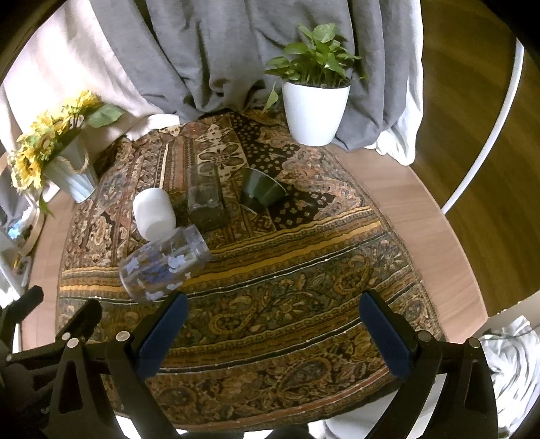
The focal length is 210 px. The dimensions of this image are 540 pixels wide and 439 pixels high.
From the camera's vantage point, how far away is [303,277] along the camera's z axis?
271 millimetres

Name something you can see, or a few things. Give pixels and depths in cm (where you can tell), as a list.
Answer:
- clear square glass [206, 199]
- white pot [314, 111]: 34.9 cm
- pale pot [73, 179]
- white cup [154, 211]: 26.9 cm
- dark green cup [263, 191]: 29.6 cm

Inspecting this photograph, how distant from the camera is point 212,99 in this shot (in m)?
0.448

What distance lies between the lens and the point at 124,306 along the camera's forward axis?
243 mm

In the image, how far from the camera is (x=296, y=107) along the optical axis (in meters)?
0.356

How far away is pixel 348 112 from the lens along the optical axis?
392 millimetres

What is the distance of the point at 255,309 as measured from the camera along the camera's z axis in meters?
0.248

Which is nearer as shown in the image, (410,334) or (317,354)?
(410,334)

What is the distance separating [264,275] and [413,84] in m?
0.487

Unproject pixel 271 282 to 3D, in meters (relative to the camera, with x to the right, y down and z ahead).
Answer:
(-0.001, 0.066, 0.268)

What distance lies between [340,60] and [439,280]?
0.440m

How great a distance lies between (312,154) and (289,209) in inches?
5.88

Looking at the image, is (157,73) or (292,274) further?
(157,73)

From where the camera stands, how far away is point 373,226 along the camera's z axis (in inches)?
12.29

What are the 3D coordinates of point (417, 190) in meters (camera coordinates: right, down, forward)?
(0.314, -0.089, 0.365)

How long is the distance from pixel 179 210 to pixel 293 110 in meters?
0.295

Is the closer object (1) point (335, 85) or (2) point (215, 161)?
(1) point (335, 85)

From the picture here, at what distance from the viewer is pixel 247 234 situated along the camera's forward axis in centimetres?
31.0
